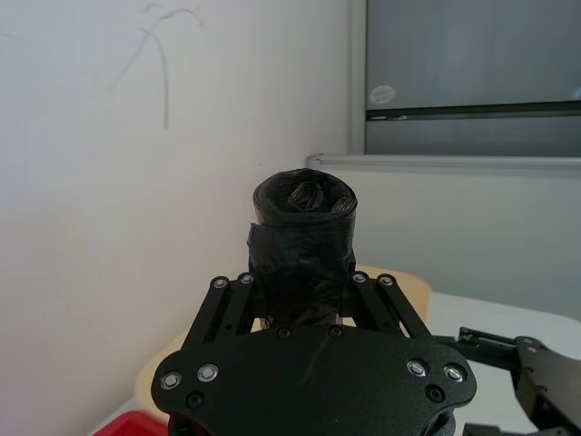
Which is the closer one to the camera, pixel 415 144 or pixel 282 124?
pixel 282 124

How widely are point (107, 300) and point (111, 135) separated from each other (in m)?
0.18

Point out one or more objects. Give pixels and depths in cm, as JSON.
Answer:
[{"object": "garbage bag", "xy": [303, 226], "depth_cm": 13.7}]

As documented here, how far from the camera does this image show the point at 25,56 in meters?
0.30

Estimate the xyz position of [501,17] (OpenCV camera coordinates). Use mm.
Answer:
(525, -510, 883)

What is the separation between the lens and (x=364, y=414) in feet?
0.28

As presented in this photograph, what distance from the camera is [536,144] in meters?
0.93

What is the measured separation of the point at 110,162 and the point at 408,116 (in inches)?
34.80

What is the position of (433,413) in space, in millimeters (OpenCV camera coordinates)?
(35, 47, 87)

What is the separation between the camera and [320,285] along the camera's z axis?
0.483ft

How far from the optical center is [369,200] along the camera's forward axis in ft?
2.55

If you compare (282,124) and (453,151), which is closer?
(282,124)

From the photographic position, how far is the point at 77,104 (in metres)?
0.34

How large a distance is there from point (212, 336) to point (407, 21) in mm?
1076

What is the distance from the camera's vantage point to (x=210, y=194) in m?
0.53

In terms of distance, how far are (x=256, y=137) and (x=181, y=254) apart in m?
0.25

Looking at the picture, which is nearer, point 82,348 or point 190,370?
point 190,370

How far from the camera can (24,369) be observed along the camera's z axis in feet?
1.05
